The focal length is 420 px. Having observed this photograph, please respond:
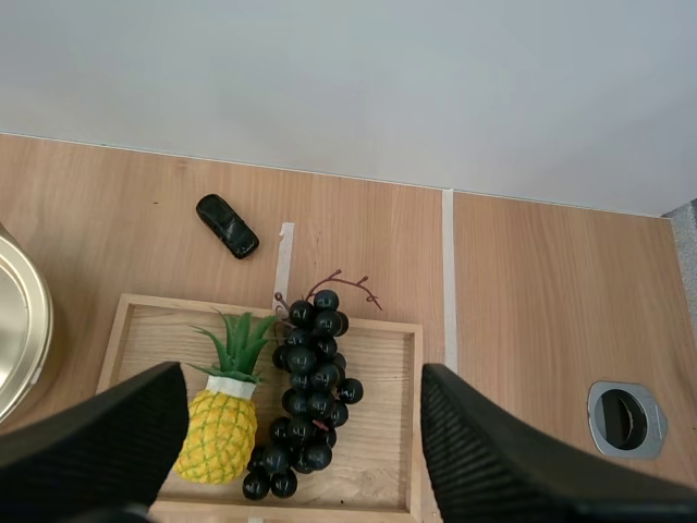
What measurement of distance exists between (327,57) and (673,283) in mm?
437

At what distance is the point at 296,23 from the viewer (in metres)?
0.27

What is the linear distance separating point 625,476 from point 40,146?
0.51 m

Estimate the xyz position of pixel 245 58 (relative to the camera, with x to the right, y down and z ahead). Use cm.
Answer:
(-7.5, -14.8, 29.9)

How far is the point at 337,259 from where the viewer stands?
414 mm

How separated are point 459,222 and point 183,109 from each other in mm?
285

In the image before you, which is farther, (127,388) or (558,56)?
(558,56)

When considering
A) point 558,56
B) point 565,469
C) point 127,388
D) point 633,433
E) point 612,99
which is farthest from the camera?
point 633,433

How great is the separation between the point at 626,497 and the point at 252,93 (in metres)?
0.35

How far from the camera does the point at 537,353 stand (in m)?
0.41

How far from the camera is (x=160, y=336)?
361 mm

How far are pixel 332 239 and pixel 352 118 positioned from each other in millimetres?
118

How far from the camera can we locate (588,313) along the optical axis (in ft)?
1.42

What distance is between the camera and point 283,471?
0.31 m

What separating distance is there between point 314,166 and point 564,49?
241 mm

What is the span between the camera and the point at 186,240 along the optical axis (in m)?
0.40

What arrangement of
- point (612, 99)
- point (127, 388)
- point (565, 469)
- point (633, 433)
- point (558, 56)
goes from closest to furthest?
point (565, 469) → point (127, 388) → point (558, 56) → point (612, 99) → point (633, 433)

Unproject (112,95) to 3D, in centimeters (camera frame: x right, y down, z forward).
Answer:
(-19.7, -14.1, 34.5)

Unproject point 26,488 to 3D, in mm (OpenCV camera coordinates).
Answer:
(-48, 33, 61)

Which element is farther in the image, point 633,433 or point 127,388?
point 633,433

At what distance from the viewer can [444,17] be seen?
257 mm

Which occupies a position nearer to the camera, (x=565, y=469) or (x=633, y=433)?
(x=565, y=469)

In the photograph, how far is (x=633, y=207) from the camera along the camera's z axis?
0.47 m
